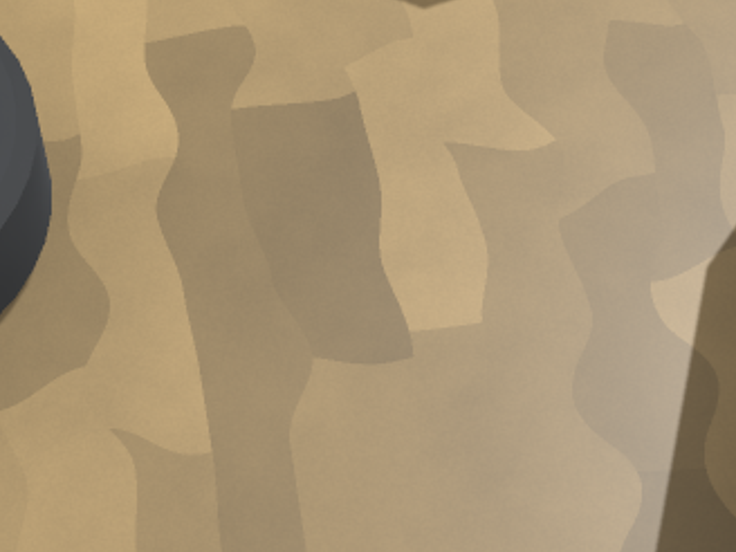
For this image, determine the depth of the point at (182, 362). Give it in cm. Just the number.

53.2

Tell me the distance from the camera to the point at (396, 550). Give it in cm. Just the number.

50.8

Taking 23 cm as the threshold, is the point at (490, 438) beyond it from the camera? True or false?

True

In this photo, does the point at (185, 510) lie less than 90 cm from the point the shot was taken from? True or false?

True

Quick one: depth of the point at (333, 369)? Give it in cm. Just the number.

53.1

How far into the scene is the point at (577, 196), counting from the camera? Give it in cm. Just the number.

55.3

